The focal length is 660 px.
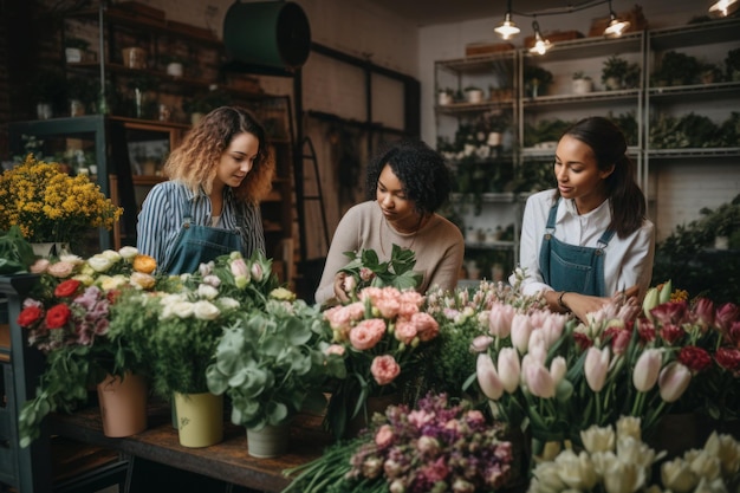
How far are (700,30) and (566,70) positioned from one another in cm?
150

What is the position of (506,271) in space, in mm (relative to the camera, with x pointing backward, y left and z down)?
(-6816, -1408, 256)

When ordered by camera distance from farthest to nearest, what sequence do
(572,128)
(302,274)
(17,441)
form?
(302,274), (572,128), (17,441)

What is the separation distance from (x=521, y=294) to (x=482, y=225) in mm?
5971

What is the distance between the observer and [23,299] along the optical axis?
156cm

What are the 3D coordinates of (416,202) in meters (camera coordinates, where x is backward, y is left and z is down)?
(-2.16, -0.15, -0.14)

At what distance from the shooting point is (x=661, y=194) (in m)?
6.66

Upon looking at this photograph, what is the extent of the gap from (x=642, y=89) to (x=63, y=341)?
5.84m

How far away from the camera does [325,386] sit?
1389mm

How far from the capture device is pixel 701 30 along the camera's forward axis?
19.1ft

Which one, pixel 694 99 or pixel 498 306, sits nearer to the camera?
pixel 498 306

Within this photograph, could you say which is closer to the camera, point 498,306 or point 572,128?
point 498,306

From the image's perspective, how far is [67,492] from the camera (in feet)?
5.72

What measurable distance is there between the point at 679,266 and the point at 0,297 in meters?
4.97

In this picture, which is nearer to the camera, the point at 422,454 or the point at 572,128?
the point at 422,454

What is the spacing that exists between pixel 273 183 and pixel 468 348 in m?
4.48

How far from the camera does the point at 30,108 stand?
423cm

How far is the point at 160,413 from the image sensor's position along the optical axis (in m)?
1.70

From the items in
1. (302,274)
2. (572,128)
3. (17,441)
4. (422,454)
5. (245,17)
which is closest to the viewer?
(422,454)

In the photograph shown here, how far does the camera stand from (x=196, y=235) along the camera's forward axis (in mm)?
2324

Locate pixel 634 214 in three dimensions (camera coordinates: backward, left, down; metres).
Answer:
(-2.25, -0.90, -0.11)

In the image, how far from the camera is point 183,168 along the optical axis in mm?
2361

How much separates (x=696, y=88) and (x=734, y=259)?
1.58 metres
